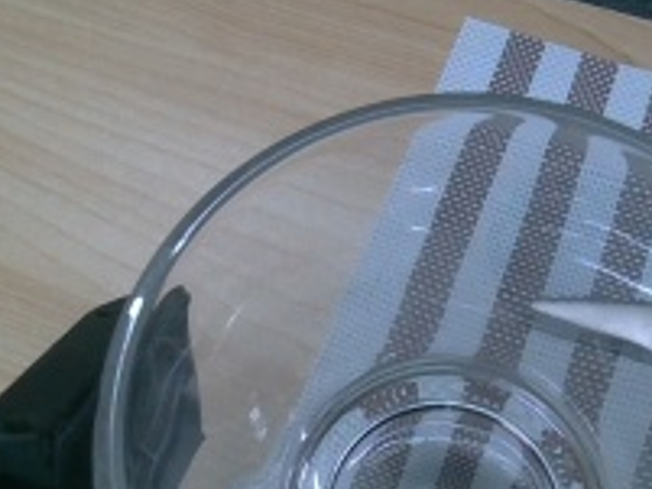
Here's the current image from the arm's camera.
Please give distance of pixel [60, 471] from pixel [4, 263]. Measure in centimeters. Around 15.0 centimeters
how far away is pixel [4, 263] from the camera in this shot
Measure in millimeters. Around 201 millimeters
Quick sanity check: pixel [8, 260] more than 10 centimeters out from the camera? Yep
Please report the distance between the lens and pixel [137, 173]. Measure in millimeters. Around 209 millimeters
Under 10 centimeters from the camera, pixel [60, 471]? Yep
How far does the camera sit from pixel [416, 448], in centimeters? Around 15.9 centimeters
